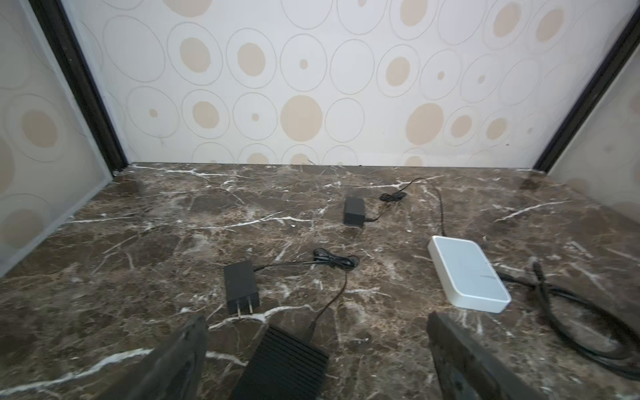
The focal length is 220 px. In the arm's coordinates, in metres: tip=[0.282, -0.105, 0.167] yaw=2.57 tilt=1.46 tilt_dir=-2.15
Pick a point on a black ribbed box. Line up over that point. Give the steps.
Black ribbed box: pixel (282, 363)
Going straight down, the gripper lands: below the image
Offset right in the image ≈ -0.016 m
Offset up in the image ≈ 0.043 m
Image right, in the arm's axes = (cos(yaw), sin(yaw)) = (cos(2.57), sin(2.57)) = (-0.841, 0.541)
Image up, in the arm's axes = (-sin(yaw), cos(yaw)) = (-0.541, -0.841)
Move = offset right * image right + offset up * image up = -0.016 * (-0.841, 0.541) + 0.043 * (-0.541, -0.841) = (-0.010, -0.045) m
New position = tip + move = (0.282, -0.105) + (-0.010, -0.045) = (0.272, -0.150) m
Distance to move = sqrt((-0.010)^2 + (-0.045)^2) = 0.046 m
Already lined up (within 0.02 m)? 0.046 >= 0.02, so no
